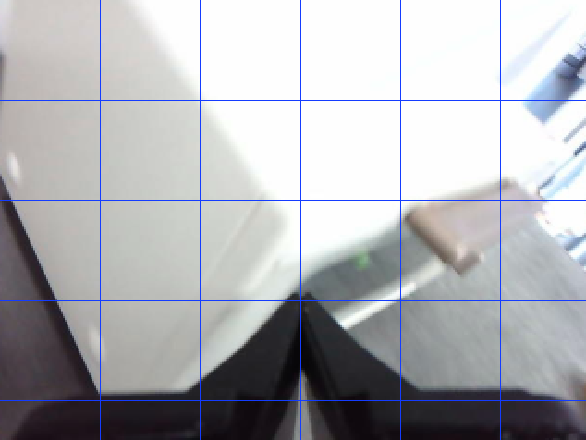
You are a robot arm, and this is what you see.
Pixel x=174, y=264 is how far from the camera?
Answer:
159 millimeters.
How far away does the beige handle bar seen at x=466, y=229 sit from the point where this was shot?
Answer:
188 millimeters.
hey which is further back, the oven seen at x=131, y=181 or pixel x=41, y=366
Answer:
Pixel x=41, y=366.
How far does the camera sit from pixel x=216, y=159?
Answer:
131 millimeters.
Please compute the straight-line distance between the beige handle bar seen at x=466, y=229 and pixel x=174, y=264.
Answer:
122 millimeters.
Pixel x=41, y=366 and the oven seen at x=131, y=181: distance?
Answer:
155 millimeters.
